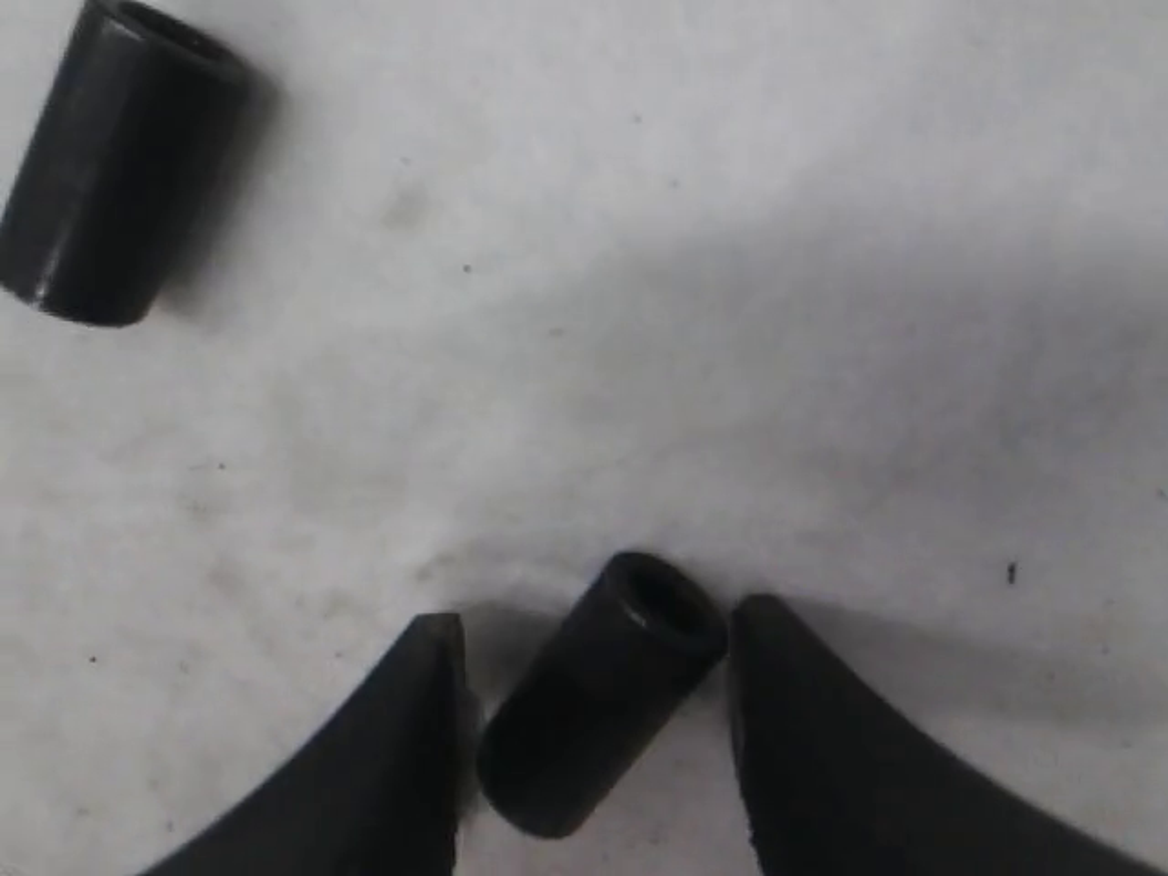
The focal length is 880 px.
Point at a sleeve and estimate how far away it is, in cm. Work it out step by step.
Pixel: (601, 701)
Opposite edges: (496, 809), (691, 579)
Apparent size = √((691 − 496)² + (809 − 579)²) = 302 px
True size ≈ 3.9 cm
Depth = focal length × true size / apparent size = 880 × 3.9 / 302 = 11.4 cm
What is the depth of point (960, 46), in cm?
9.3
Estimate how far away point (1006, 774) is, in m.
0.119
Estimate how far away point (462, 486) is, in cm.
11.6
